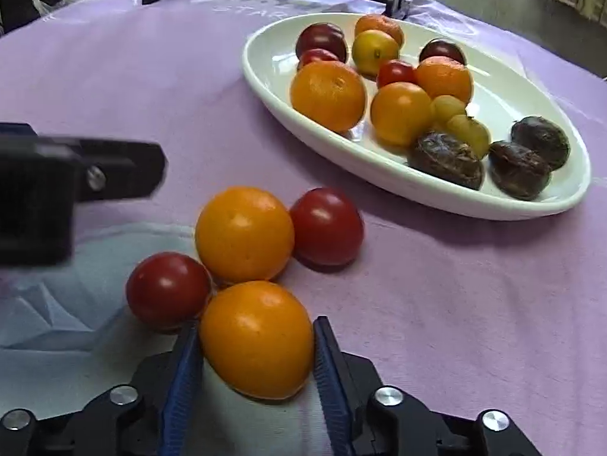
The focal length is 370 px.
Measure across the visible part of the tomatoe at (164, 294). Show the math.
Real span: about 2.9 cm
Edge pixels: (146, 325), (189, 256)
Apparent span = sqrt((189 - 146)^2 + (325 - 256)^2) = 81 px
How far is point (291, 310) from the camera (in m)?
0.111
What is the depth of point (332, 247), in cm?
13.6
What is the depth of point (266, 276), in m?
0.130
